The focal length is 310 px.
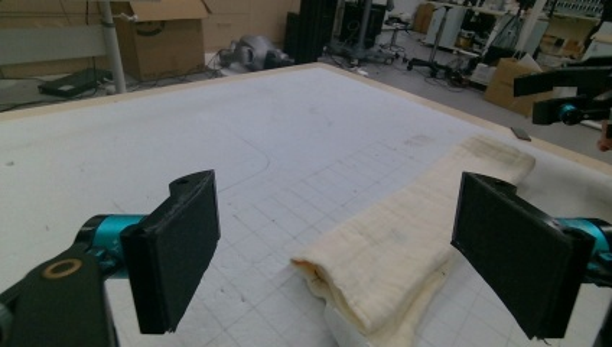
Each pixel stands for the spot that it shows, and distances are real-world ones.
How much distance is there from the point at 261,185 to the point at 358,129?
184mm

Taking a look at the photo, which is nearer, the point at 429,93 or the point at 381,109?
the point at 381,109

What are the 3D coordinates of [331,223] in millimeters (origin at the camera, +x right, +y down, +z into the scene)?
(20, 40, 254)

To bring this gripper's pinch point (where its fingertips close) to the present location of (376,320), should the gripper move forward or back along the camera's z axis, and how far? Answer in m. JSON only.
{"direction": "forward", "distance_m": 0.056}

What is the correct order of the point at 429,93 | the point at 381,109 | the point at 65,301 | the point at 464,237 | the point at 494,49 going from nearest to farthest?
the point at 65,301 → the point at 464,237 → the point at 381,109 → the point at 429,93 → the point at 494,49

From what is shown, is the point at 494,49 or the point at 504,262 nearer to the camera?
the point at 504,262

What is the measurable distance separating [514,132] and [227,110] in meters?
0.468

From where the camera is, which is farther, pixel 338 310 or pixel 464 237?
pixel 338 310

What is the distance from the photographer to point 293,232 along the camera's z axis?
9.48 inches

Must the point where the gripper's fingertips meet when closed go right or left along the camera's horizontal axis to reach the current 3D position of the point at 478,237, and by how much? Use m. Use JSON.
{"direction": "right", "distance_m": 0.040}

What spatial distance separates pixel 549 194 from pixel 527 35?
3.789m

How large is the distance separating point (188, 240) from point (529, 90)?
0.426 m

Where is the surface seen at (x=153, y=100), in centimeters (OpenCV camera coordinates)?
(-20.0, -9.6, 40.9)

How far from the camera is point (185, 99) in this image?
0.427 m

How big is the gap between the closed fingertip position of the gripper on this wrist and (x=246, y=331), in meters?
0.108

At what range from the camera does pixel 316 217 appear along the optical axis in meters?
0.259

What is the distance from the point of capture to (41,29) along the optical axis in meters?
1.442

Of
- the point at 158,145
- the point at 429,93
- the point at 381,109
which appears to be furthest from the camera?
the point at 429,93

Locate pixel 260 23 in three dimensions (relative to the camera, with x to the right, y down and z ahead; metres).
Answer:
(-0.459, -1.500, 3.131)

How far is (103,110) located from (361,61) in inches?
140.00

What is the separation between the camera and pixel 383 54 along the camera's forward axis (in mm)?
3583

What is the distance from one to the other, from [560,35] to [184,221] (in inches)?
183.92

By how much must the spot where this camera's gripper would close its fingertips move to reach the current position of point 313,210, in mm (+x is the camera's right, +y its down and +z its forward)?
(-3, 24, 152)

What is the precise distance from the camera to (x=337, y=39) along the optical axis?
142.25 inches

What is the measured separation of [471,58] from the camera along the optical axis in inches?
135.03

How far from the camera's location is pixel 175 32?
2.227 m

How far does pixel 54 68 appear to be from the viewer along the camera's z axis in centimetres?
202.5
